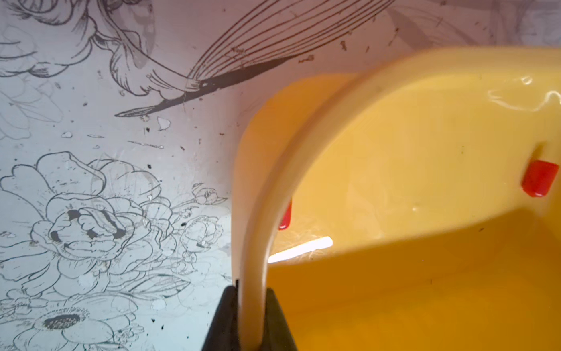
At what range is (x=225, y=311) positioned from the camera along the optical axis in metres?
0.080

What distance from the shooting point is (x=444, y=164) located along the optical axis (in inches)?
7.43

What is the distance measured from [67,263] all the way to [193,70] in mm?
141

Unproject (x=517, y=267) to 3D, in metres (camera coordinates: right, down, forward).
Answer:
(0.175, 0.062, 0.229)

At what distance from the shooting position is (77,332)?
19.6 cm

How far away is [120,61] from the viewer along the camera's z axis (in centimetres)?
11.7

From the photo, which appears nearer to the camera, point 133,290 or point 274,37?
point 274,37

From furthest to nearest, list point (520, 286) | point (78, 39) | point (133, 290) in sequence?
1. point (520, 286)
2. point (133, 290)
3. point (78, 39)

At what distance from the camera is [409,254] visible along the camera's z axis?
21.2cm

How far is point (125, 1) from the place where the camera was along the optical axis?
0.346 ft

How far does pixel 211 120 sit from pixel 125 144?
4.8cm

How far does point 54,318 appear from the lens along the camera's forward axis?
18.1 centimetres

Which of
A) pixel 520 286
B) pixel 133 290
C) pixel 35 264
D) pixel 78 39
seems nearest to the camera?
pixel 78 39

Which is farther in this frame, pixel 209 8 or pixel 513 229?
pixel 513 229

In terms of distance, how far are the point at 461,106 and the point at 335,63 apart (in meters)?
0.082

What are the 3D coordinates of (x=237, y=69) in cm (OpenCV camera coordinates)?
(-2.3, -5.3, 13.8)

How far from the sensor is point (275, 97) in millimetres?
151

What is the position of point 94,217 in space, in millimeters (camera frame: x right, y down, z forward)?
(-112, 23, 153)

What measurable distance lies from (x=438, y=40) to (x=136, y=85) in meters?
0.179

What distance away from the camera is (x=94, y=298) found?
18.5 cm

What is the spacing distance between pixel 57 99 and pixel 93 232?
3.14 inches

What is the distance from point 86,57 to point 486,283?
293mm
